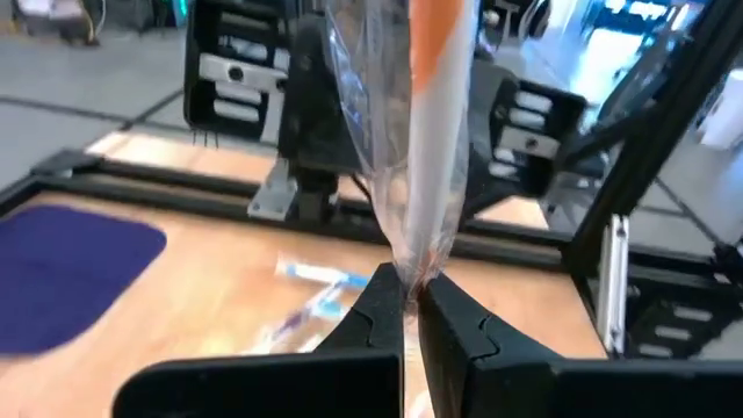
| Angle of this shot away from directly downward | 54 degrees |
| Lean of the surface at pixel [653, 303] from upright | 5 degrees |
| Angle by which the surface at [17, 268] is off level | 2 degrees |
